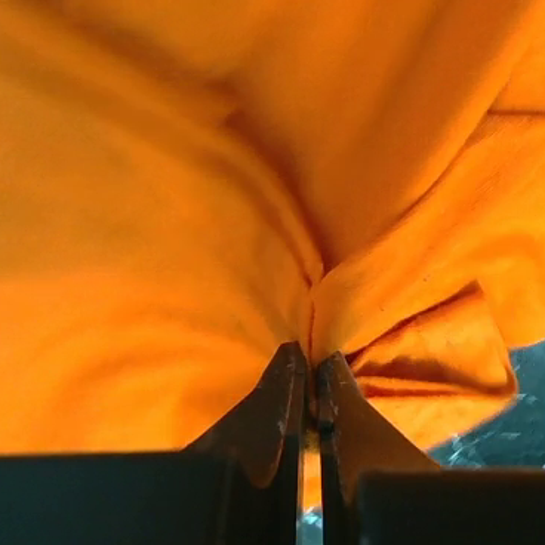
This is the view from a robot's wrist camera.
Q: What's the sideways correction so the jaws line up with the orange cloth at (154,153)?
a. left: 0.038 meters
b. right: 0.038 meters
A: a. left: 0.038 meters
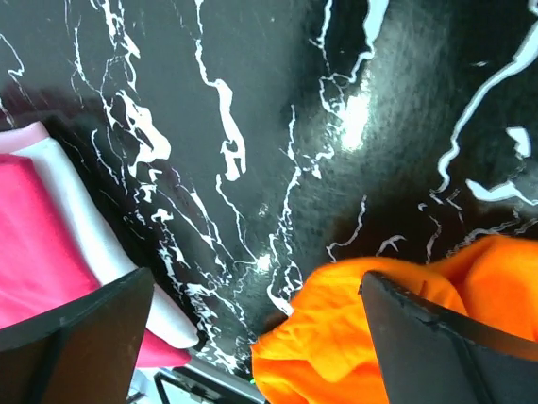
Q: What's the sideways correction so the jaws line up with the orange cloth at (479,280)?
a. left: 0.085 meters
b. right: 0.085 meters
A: b. right: 0.085 meters
